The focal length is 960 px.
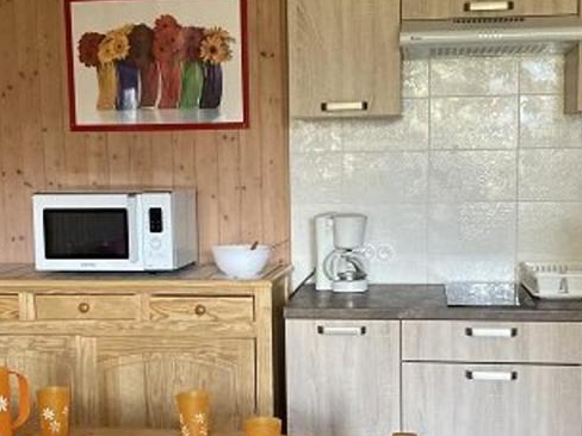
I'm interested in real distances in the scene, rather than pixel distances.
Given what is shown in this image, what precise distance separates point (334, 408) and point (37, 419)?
1138 mm

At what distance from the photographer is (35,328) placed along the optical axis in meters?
3.39

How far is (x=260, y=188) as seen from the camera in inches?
147

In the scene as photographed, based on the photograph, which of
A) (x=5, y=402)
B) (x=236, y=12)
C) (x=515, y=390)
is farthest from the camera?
(x=236, y=12)

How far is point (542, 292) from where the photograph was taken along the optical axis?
3197mm

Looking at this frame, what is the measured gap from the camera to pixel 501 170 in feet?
11.8

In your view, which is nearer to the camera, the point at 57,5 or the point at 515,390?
the point at 515,390

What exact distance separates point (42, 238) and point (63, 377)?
0.51 m

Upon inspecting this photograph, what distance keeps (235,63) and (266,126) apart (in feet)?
0.87

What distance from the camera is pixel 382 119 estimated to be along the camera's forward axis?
143 inches

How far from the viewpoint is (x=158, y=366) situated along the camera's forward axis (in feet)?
10.9

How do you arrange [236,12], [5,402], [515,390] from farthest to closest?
[236,12]
[515,390]
[5,402]

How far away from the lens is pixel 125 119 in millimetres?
3765

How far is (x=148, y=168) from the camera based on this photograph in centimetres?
380

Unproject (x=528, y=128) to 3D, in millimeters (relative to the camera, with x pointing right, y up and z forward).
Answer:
(871, 328, 3564)

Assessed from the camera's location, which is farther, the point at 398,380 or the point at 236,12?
the point at 236,12

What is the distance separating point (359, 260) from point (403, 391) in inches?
22.2

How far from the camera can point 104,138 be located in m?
3.81

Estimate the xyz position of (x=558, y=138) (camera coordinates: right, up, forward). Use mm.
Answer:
(976, 288, 3548)

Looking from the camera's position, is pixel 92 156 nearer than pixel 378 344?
No

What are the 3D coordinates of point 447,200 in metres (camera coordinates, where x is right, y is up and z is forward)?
(0.59, 0.06, 3.62)

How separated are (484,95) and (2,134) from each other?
1.89m

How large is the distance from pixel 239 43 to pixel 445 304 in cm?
130
